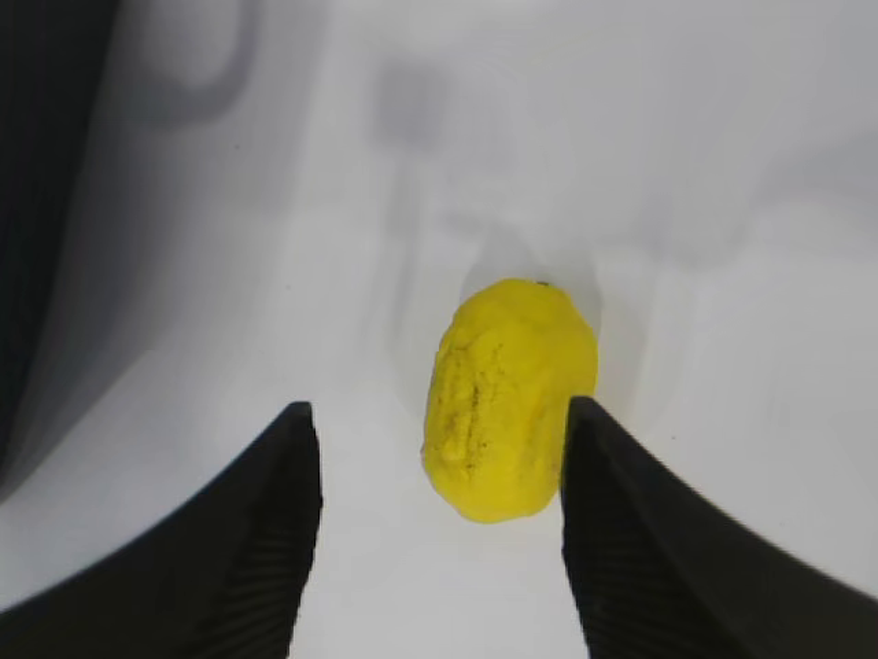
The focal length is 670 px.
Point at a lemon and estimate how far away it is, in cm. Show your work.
Pixel: (508, 398)
Opposite edges: (461, 515), (549, 284)
Size in the image = √((549 - 461)² + (515 - 284)²) = 247 px
Physical size ≈ 6.7 cm
Distance = focal length · physical size / size in the image = 670 · 6.7 / 247 = 18.2 cm
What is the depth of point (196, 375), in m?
0.247
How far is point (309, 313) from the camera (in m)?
0.238
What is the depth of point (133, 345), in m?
0.255
